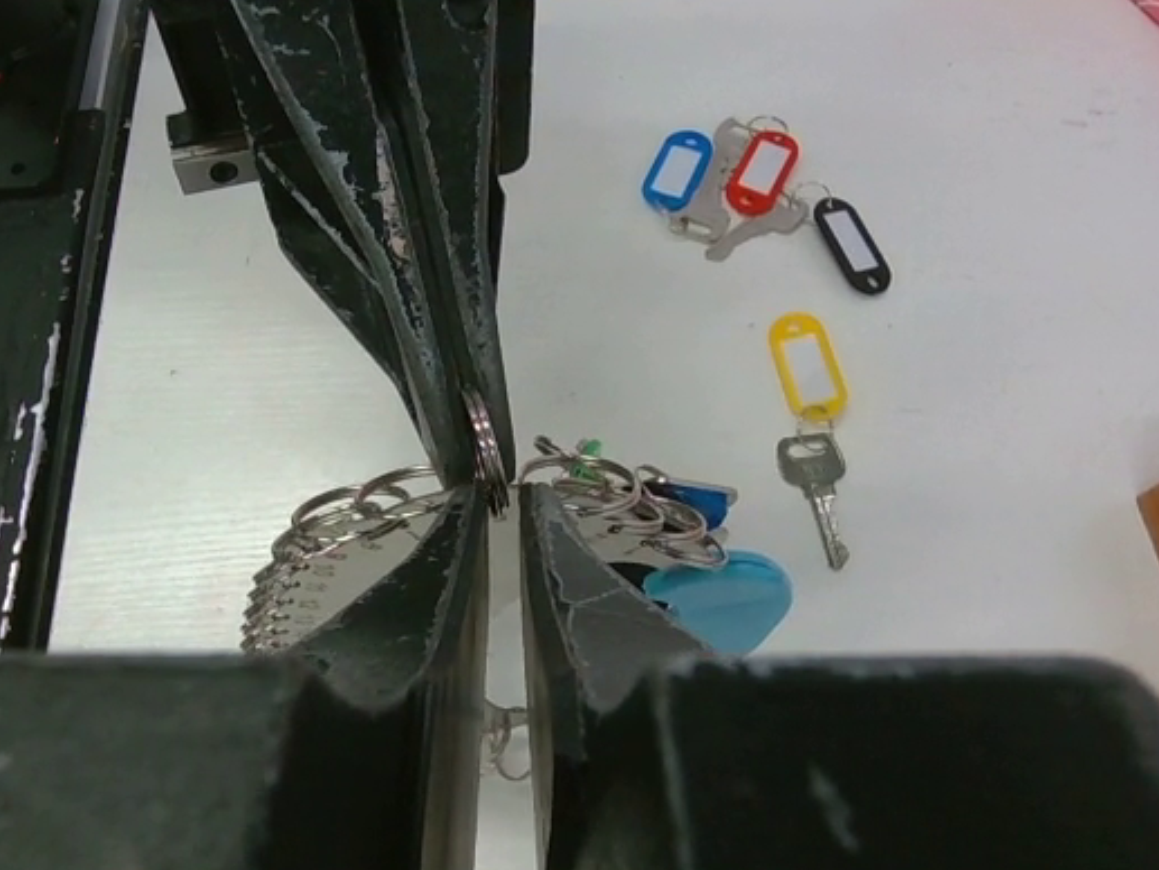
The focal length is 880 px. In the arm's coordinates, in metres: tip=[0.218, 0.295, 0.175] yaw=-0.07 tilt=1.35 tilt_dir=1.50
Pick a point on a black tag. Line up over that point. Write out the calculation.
Black tag: pixel (852, 245)
Going straight down, the gripper lands at: (491, 667)
Offset right in the image ≈ 0.151 m
Offset up in the image ≈ 0.172 m
Image right, in the arm's axes = (cos(yaw), sin(yaw)) = (cos(-0.07), sin(-0.07)) = (0.998, -0.070)
Image up, in the arm's axes = (-sin(yaw), cos(yaw)) = (0.070, 0.998)
Move = offset right · image right + offset up · image up = 0.151 · (0.998, -0.070) + 0.172 · (0.070, 0.998) = (0.163, 0.161) m
Goal = tip + move = (0.218, 0.295) + (0.163, 0.161) = (0.381, 0.456) m
Distance to move = √(0.163² + 0.161²) = 0.229 m
Already lined up (within 0.02 m)? 0.229 ≥ 0.02, so no
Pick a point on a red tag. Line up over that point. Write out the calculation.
Red tag: pixel (772, 155)
Going straight down, the gripper lands at: (491, 667)
Offset right in the image ≈ 0.124 m
Offset up in the image ≈ 0.223 m
Image right, in the arm's axes = (cos(yaw), sin(yaw)) = (cos(-0.07), sin(-0.07)) = (0.998, -0.070)
Image up, in the arm's axes = (-sin(yaw), cos(yaw)) = (0.070, 0.998)
Move = offset right · image right + offset up · image up = 0.124 · (0.998, -0.070) + 0.223 · (0.070, 0.998) = (0.139, 0.214) m
Goal = tip + move = (0.218, 0.295) + (0.139, 0.214) = (0.357, 0.509) m
Distance to move = √(0.139² + 0.214²) = 0.255 m
Already lined up (within 0.02 m)? 0.255 ≥ 0.02, so no
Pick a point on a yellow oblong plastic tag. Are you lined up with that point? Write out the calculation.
Yellow oblong plastic tag: pixel (812, 380)
Going straight down, the gripper lands at: (491, 667)
Offset right in the image ≈ 0.126 m
Offset up in the image ≈ 0.110 m
Image right, in the arm's axes = (cos(yaw), sin(yaw)) = (cos(-0.07), sin(-0.07)) = (0.998, -0.070)
Image up, in the arm's axes = (-sin(yaw), cos(yaw)) = (0.070, 0.998)
Move = offset right · image right + offset up · image up = 0.126 · (0.998, -0.070) + 0.110 · (0.070, 0.998) = (0.133, 0.101) m
Goal = tip + move = (0.218, 0.295) + (0.133, 0.101) = (0.351, 0.396) m
Distance to move = √(0.133² + 0.101²) = 0.167 m
Lined up (within 0.02 m)? 0.167 ≥ 0.02, so no
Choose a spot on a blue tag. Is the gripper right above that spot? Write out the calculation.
Blue tag: pixel (682, 162)
Going straight down, the gripper lands at: (491, 667)
Offset right in the image ≈ 0.083 m
Offset up in the image ≈ 0.218 m
Image right, in the arm's axes = (cos(yaw), sin(yaw)) = (cos(-0.07), sin(-0.07)) = (0.998, -0.070)
Image up, in the arm's axes = (-sin(yaw), cos(yaw)) = (0.070, 0.998)
Move = offset right · image right + offset up · image up = 0.083 · (0.998, -0.070) + 0.218 · (0.070, 0.998) = (0.098, 0.212) m
Goal = tip + move = (0.218, 0.295) + (0.098, 0.212) = (0.316, 0.507) m
Distance to move = √(0.098² + 0.212²) = 0.234 m
Lined up (within 0.02 m)? 0.234 ≥ 0.02, so no
